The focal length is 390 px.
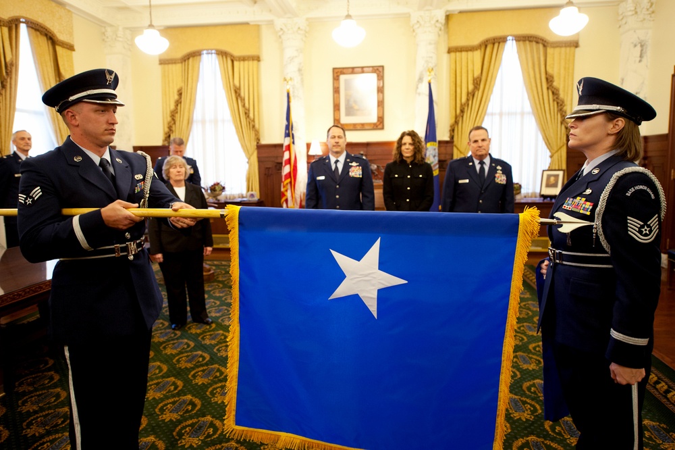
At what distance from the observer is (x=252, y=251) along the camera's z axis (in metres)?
1.48

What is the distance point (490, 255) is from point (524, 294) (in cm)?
350

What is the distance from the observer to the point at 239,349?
4.92 feet

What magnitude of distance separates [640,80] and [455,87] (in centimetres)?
293

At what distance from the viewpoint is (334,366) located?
56.1 inches

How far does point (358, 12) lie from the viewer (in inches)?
285

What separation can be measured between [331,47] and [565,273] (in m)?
7.12

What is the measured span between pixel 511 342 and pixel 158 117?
852 centimetres

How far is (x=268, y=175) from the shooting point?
7.89 m

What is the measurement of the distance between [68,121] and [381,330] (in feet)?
4.67

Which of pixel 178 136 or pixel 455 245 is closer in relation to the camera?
pixel 455 245

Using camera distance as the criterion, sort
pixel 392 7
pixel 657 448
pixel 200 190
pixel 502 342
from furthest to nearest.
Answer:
pixel 392 7, pixel 200 190, pixel 657 448, pixel 502 342

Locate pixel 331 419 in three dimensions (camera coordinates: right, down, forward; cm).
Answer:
(-2, 71, 143)

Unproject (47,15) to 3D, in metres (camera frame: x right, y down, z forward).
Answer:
(-4.76, -3.44, 6.41)

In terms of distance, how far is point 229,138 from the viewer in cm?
807

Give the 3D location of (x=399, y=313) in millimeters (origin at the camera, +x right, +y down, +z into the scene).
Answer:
(219, 312, 1385)

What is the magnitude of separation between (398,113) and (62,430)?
686 cm

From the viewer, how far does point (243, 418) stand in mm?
1498

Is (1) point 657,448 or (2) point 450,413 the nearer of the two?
(2) point 450,413

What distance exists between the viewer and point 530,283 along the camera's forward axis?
4.88 metres

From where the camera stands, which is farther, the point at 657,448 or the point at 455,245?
the point at 657,448

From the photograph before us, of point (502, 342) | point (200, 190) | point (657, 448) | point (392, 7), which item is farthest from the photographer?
point (392, 7)

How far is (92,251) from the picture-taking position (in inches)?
58.7
